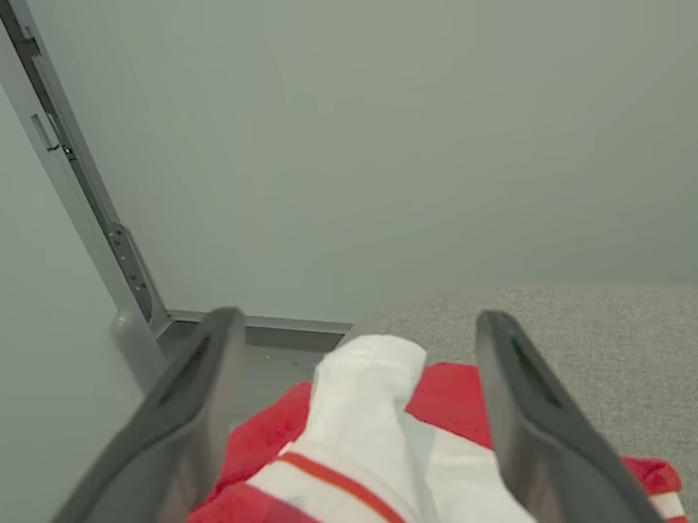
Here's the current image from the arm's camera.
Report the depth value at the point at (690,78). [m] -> 0.52 meters
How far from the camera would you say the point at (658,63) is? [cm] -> 52 centimeters
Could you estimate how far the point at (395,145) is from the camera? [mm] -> 648 millimeters
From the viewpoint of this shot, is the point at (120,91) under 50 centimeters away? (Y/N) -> N
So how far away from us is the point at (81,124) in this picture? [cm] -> 77 centimeters
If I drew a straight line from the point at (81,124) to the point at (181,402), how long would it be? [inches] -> 31 inches
